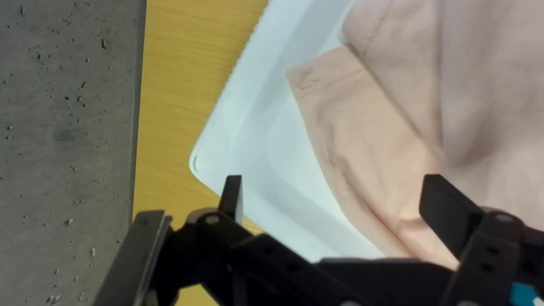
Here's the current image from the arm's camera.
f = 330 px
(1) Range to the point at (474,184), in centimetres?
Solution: 17.9 centimetres.
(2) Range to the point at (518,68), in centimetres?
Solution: 16.0 centimetres.
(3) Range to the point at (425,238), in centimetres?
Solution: 19.7 centimetres.
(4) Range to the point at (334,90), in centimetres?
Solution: 19.7 centimetres.
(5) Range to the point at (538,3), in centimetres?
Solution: 15.5 centimetres.
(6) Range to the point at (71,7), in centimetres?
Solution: 31.5 centimetres.
